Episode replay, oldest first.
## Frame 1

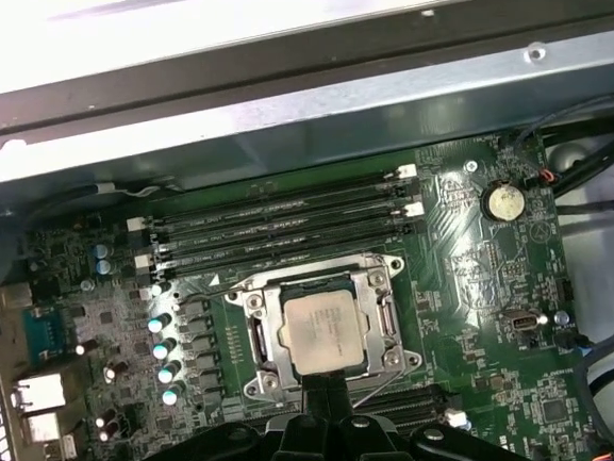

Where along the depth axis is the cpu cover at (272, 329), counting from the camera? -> 23.4 cm.
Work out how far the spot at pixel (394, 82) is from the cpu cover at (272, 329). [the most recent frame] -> 17.2 cm.
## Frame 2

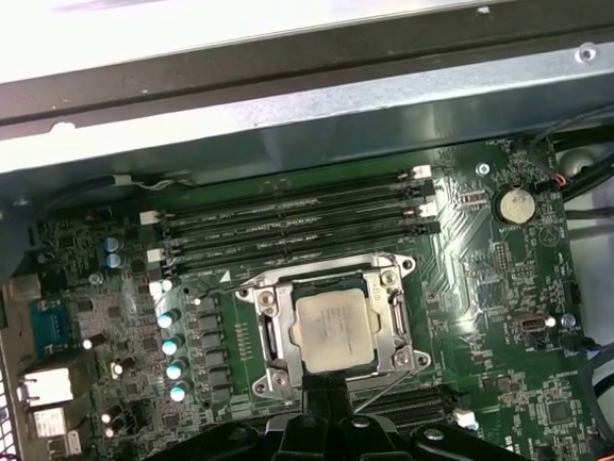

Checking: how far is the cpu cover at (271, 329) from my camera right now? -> 23.5 cm.
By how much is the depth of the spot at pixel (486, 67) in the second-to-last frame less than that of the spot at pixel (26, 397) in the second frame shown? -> 11.7 cm.
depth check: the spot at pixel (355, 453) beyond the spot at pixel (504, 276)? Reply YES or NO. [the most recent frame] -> NO.
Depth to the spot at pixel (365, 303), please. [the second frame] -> 23.3 cm.
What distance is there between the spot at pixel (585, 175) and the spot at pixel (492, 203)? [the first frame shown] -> 6.4 cm.
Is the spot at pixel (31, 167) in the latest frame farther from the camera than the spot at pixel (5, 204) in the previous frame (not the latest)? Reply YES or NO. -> NO.
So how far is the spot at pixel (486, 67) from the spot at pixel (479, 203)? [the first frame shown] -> 16.3 cm.
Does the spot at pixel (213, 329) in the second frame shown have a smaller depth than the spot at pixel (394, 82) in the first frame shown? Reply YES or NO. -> NO.
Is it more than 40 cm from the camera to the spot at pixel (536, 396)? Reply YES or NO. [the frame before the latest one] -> NO.
